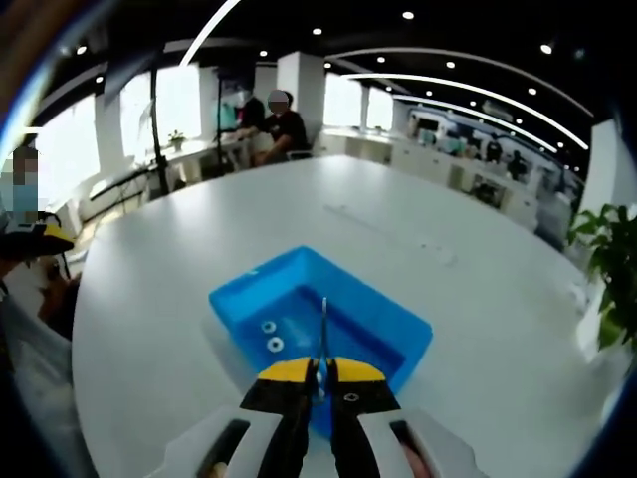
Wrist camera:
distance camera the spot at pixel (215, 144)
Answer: The spot at pixel (215, 144) sits about 177.6 centimeters away.
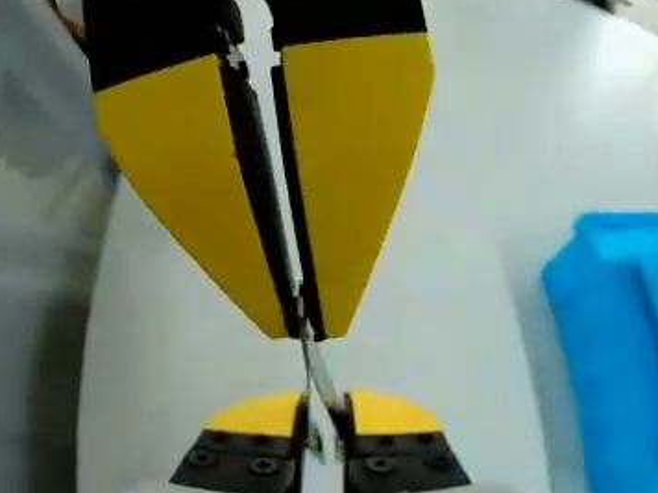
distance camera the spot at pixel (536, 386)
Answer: The spot at pixel (536, 386) sits about 18.8 centimeters away.
